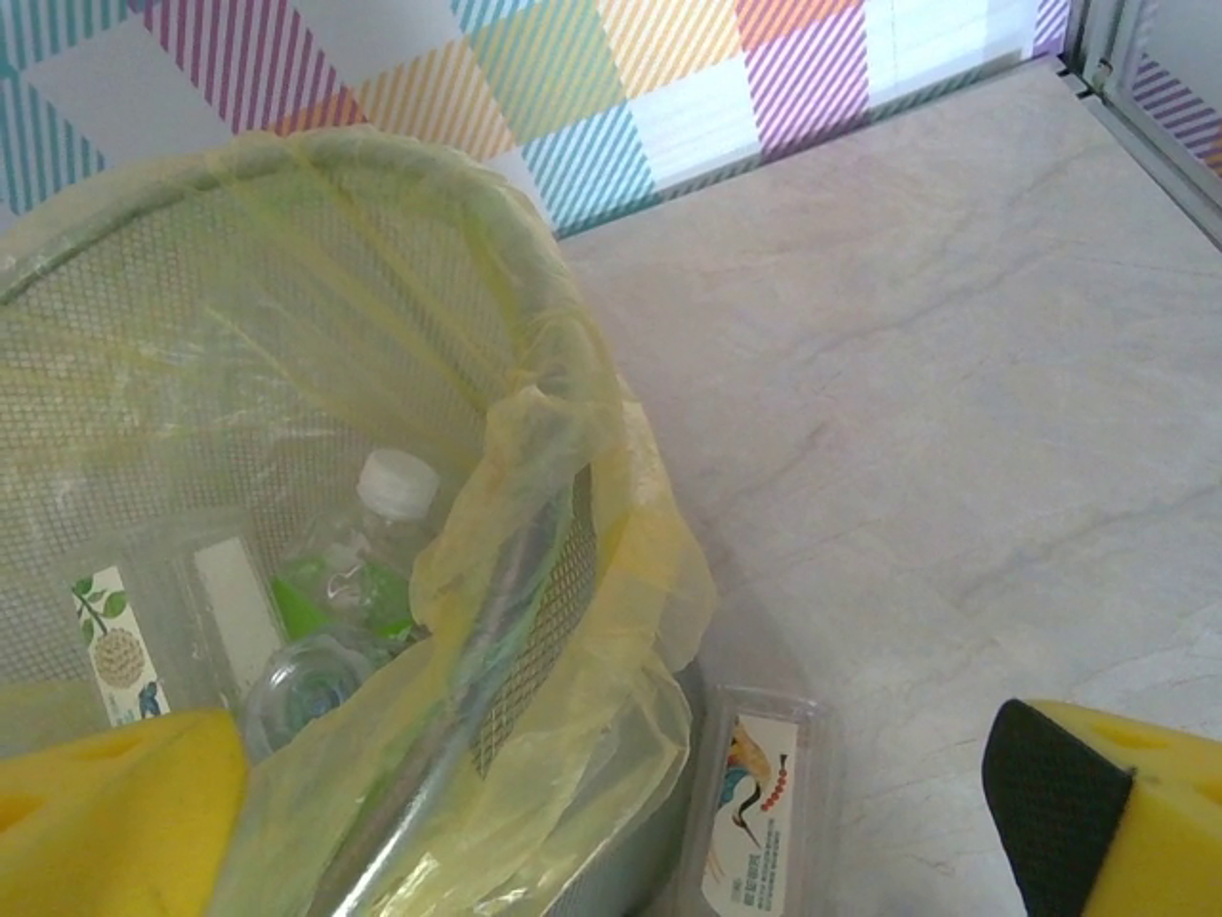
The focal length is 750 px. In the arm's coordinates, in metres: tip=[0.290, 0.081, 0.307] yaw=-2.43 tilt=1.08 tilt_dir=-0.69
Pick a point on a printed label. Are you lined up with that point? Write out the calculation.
Printed label: at (749, 845)
Going straight down, the gripper lands at: (803, 892)
Offset right in the picture ~ -0.018 m
Offset up in the picture ~ 0.017 m
Picture right, in the arm's axes = (cos(yaw), sin(yaw)) = (cos(-2.43), sin(-2.43)) = (-0.757, -0.653)
Picture up, in the arm's axes = (-sin(yaw), cos(yaw)) = (0.653, -0.757)
Move = offset right * picture right + offset up * picture up = -0.018 * (-0.757, -0.653) + 0.017 * (0.653, -0.757) = (0.025, -0.001) m
Target = tip + move = (0.290, 0.081) + (0.025, -0.001) = (0.315, 0.080) m
Distance to move = sqrt(0.025**2 + (-0.001)**2) = 0.025 m
Lined up (within 0.02 m)? 0.025 >= 0.02, so no
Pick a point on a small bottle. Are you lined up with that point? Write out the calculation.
Small bottle: at (346, 574)
Going straight down, the gripper lands at: (803, 892)
Offset right in the picture ~ -0.156 m
Offset up in the picture ~ 0.110 m
Picture right, in the arm's axes = (cos(yaw), sin(yaw)) = (cos(-2.43), sin(-2.43)) = (-0.757, -0.653)
Picture up, in the arm's axes = (-sin(yaw), cos(yaw)) = (0.653, -0.757)
Move = offset right * picture right + offset up * picture up = -0.156 * (-0.757, -0.653) + 0.110 * (0.653, -0.757) = (0.190, 0.019) m
Target = tip + move = (0.290, 0.081) + (0.190, 0.019) = (0.480, 0.100) m
Distance to move = sqrt(0.190**2 + 0.019**2) = 0.191 m
Lined up (within 0.02 m)? 0.191 >= 0.02, so no
